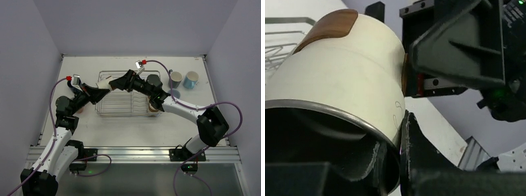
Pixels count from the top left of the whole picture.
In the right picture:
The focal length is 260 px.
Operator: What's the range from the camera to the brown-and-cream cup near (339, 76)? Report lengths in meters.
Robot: ~0.108 meters.
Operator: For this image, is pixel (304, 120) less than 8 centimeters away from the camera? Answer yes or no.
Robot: No.
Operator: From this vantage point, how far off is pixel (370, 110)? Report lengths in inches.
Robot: ~4.2 inches.
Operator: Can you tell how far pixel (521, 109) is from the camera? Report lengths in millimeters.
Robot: ~315 millimeters.
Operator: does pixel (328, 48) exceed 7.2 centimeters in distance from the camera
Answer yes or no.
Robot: Yes.
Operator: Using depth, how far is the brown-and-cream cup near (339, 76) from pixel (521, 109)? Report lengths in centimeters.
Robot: ~27.6 centimeters.
